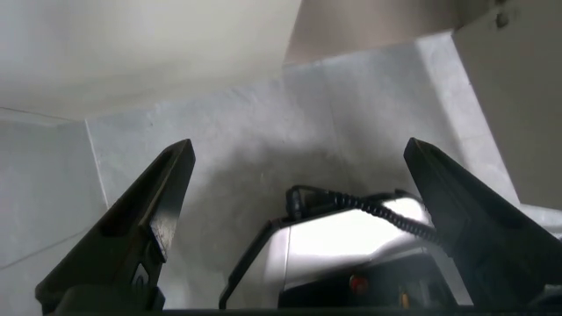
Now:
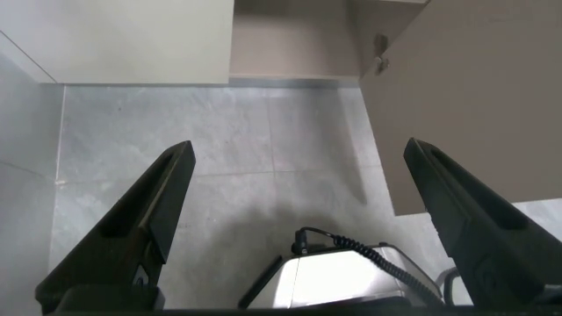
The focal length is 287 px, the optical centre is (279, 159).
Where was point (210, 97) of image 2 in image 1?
[253, 86]
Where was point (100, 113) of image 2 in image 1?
[131, 134]
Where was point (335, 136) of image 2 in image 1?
[414, 107]
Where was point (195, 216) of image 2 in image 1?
hidden
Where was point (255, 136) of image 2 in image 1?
[315, 126]
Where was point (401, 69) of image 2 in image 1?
[546, 28]
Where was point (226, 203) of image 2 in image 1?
hidden
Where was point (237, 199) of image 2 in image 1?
hidden
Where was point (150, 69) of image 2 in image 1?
[179, 87]
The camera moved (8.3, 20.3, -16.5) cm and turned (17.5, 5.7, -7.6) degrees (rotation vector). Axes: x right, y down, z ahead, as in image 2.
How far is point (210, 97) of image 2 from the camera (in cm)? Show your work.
Match in image 1: (253, 86)
Lens distortion: small
Without the rotation = (253, 86) rotated by (-17.5, -5.7, 7.6) degrees = (229, 170)
Shift in y = 170 - 97 = 73 px
Pixels from centre = 170 - 159 = 11 px
Depth = (focal length · move down - pixels from centre · move ahead) / shift = (287 · 20.3 - 11 · (-16.5)) / 73 = (5826.1 - (-181.5)) / 73 = 6007.6 / 73 = 82.3 cm
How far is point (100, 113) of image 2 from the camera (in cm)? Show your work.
Match in image 1: (131, 134)
Lens distortion: small
Without the rotation = (131, 134) rotated by (-17.5, -5.7, 7.6) degrees = (90, 201)
Shift in y = 201 - 113 = 88 px
Pixels from centre = 201 - 159 = 42 px
Depth = (focal length · move down - pixels from centre · move ahead) / shift = (287 · 20.3 - 42 · (-16.5)) / 88 = (5826.1 - (-693)) / 88 = 6519.1 / 88 = 74.1 cm
